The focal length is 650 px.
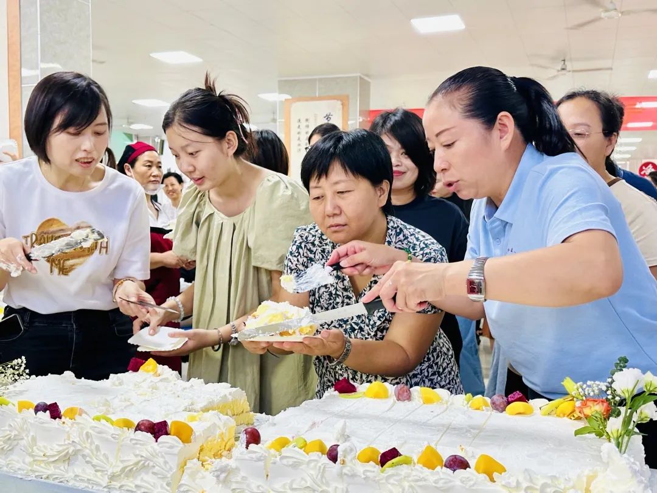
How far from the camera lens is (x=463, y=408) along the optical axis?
164 cm

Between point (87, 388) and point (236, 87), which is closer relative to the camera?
point (87, 388)

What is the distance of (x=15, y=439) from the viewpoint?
1592 mm

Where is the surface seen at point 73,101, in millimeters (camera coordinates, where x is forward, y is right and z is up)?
(2102, -819, 467)

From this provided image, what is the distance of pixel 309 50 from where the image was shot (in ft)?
28.6

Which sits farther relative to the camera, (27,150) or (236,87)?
(236,87)

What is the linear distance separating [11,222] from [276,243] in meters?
0.87

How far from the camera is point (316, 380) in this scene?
88.4 inches

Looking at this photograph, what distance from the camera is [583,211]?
1.31 metres

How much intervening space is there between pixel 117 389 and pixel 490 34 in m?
7.15

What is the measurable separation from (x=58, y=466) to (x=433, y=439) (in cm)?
87

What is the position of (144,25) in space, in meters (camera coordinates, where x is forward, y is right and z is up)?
(7.71, -2.17, 2.61)

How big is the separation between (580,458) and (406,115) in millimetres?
1785

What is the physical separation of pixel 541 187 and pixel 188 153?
1.21 meters

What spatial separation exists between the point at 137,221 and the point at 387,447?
134 cm

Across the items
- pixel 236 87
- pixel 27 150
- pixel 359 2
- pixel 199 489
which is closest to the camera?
pixel 199 489

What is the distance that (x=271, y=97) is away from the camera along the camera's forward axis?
12.5 meters

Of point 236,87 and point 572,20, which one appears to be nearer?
point 572,20

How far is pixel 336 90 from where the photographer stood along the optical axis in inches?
403

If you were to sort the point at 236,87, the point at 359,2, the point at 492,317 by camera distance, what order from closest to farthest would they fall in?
the point at 492,317, the point at 359,2, the point at 236,87

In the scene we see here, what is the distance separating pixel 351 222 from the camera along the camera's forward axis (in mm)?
1963

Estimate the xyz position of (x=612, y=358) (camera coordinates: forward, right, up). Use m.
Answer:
(1.48, 0.64, -0.25)

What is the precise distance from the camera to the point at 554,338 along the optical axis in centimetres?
151
